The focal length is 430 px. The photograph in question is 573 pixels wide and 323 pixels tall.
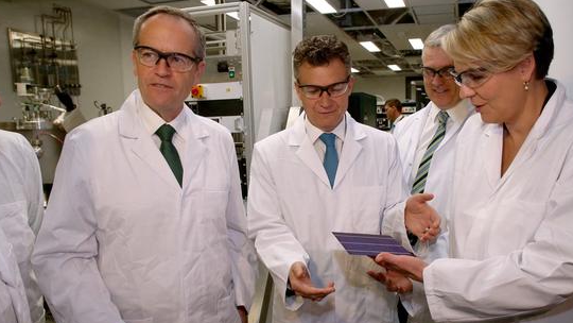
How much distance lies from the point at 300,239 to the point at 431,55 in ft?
3.19

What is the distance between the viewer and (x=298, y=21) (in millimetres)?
2651

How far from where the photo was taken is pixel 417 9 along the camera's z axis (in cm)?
580

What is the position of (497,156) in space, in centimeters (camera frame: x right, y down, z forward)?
(56, -1, 116)

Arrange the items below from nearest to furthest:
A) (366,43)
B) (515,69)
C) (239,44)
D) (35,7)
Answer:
(515,69) < (239,44) < (35,7) < (366,43)

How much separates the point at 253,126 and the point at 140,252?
4.58ft

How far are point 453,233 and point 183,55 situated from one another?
949 millimetres

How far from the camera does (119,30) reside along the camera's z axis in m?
5.61

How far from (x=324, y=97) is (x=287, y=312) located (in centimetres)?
71

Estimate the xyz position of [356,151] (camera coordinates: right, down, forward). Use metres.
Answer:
(0.24, -0.03, 1.47)

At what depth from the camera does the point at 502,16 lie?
101 cm

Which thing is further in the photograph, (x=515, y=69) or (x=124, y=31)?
(x=124, y=31)

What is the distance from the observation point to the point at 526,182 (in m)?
1.03

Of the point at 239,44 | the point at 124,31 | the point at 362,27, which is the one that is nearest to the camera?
the point at 239,44

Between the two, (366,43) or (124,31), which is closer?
(124,31)

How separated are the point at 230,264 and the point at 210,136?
0.43 m

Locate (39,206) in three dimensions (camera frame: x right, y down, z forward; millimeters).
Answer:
(-990, 181, 1712)

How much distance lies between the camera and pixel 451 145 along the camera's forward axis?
1720 mm

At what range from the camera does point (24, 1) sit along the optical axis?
4.22 meters

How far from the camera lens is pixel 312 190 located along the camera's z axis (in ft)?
4.67

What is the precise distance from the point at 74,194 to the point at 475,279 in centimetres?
107

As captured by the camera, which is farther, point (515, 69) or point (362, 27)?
point (362, 27)

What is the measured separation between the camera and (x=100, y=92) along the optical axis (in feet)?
16.9
